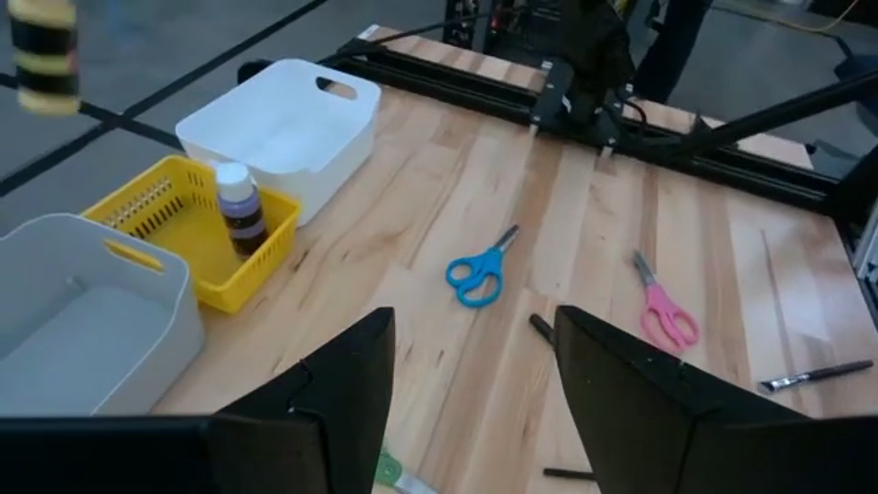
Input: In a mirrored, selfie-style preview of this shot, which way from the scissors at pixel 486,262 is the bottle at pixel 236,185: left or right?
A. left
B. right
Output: B.
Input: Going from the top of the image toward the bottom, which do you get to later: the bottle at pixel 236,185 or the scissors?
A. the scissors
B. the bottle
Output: A.
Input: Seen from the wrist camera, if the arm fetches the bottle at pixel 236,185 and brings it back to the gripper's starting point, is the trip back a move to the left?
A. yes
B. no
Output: B.
